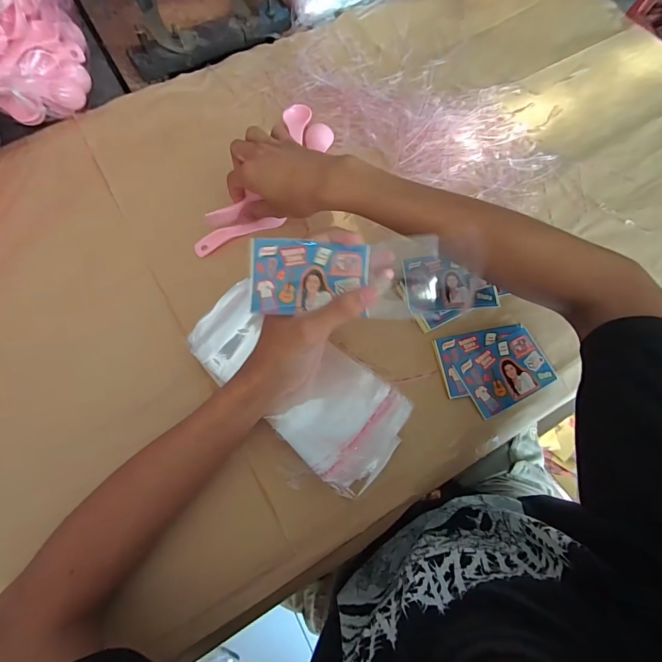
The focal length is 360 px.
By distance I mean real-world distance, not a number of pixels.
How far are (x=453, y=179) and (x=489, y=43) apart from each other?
0.850 feet

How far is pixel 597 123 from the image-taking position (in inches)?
18.50

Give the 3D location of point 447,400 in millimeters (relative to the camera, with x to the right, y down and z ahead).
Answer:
(114, 69, 357)

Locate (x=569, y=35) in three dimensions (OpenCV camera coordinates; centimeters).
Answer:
(34.2, -42.4, 52.3)

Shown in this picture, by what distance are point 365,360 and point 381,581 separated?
229 mm

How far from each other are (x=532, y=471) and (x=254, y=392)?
0.54m

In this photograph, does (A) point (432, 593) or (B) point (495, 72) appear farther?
(B) point (495, 72)

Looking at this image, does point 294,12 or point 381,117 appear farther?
point 294,12

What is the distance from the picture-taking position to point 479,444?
349 mm

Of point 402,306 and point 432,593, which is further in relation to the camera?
point 402,306

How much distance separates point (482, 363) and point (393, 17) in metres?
0.55

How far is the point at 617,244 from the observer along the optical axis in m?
0.41

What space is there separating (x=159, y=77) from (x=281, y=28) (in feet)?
0.62

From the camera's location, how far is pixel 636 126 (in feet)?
1.55

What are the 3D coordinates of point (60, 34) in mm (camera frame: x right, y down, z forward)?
(-331, -363, 447)

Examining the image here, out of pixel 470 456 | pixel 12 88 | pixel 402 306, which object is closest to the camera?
pixel 470 456

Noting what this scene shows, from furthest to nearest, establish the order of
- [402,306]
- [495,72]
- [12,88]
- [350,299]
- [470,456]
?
[495,72]
[12,88]
[402,306]
[470,456]
[350,299]

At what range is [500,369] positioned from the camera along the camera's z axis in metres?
0.36

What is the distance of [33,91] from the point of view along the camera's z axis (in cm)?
43.9

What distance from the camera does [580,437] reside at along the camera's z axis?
0.936 feet

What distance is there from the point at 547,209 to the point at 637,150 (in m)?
0.17

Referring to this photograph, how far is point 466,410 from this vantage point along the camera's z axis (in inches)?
13.94

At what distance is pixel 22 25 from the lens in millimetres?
411
